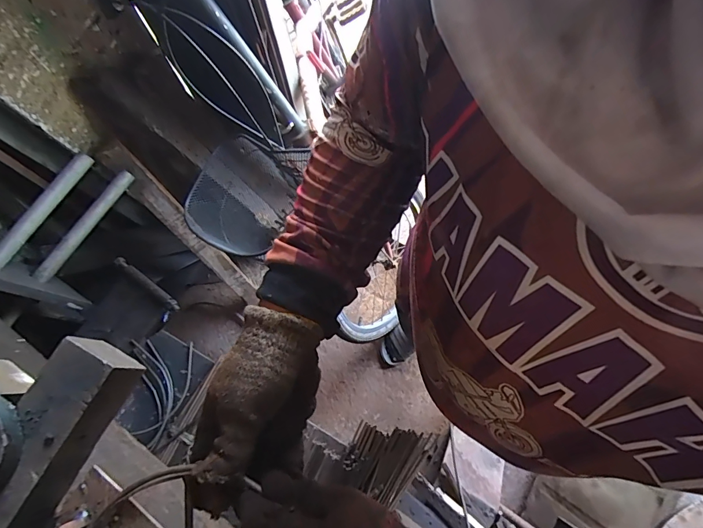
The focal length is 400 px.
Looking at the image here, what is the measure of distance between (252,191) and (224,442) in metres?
0.873

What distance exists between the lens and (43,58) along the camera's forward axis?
0.705 metres

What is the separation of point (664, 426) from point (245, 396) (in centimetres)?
25.4

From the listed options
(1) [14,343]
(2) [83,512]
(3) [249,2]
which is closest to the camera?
(2) [83,512]

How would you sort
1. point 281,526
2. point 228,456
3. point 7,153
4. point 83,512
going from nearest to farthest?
point 281,526 → point 228,456 → point 83,512 → point 7,153

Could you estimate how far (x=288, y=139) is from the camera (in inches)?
31.03

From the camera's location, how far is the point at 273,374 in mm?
300

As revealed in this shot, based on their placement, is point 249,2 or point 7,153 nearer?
point 249,2

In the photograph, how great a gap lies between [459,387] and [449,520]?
2.515ft

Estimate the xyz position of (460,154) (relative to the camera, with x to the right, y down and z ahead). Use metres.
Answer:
(0.062, -0.062, 0.230)

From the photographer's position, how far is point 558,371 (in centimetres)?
24.2

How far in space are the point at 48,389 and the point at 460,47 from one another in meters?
0.354

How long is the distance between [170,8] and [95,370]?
49.0 cm

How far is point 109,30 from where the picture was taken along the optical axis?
2.577ft

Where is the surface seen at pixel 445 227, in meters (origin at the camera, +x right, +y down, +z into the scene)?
(0.063, -0.024, 0.272)

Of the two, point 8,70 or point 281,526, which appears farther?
point 8,70

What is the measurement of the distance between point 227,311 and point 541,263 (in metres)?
1.250

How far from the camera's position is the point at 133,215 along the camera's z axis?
113.5 cm

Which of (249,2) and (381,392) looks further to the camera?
(381,392)

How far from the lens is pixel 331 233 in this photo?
337 mm

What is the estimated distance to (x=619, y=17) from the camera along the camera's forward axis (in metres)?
0.133

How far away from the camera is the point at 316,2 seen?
122.1cm

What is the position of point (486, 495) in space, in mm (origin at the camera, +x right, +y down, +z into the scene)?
(322, 553, 953)
